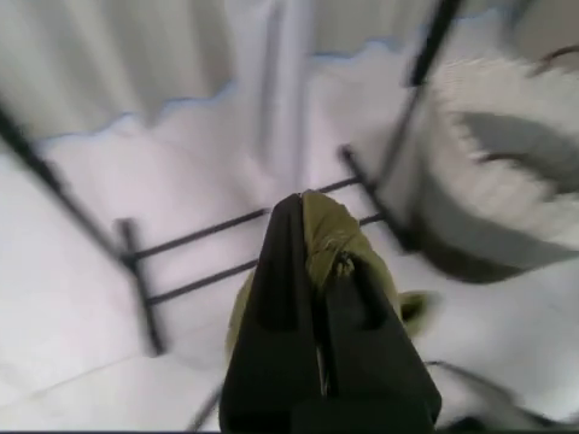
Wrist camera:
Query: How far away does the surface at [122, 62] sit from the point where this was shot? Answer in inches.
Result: 43 in.
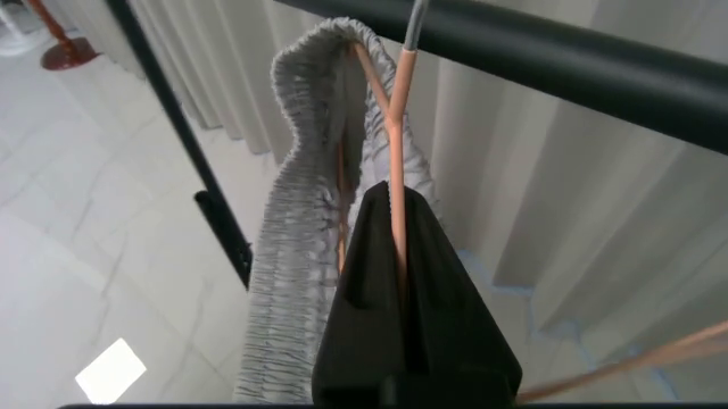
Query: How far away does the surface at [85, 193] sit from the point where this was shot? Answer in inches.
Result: 64 in.
